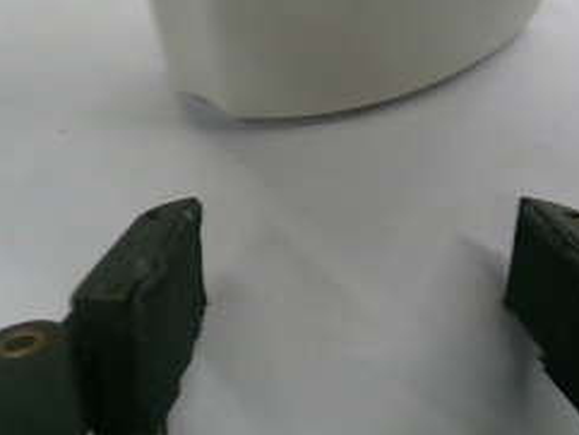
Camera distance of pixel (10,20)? Roughly 15.2 cm.
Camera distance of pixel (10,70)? Roughly 14.3 cm.
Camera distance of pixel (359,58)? Roughly 11.0 cm.
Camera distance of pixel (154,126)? Roughly 13.2 cm.
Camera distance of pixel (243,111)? Roughly 12.2 cm.
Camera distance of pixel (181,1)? Roughly 10.1 cm.
